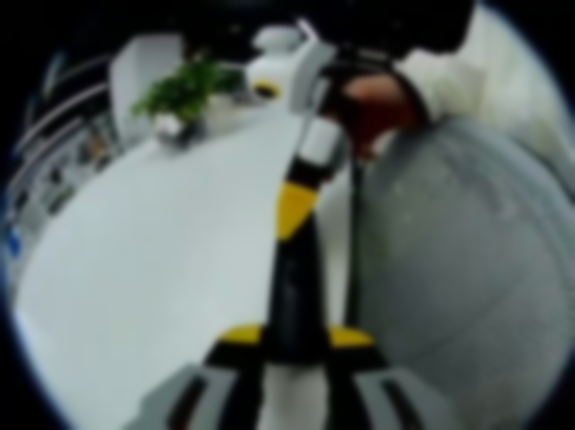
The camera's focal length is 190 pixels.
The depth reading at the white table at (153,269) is 15.8 cm.
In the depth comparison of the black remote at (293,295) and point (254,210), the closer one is the black remote at (293,295).
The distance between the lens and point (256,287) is 15.0 cm.
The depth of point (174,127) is 47.8 cm.
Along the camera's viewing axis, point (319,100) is 10.8 cm out.
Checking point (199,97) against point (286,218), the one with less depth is point (286,218).
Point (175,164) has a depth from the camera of 37.6 cm.
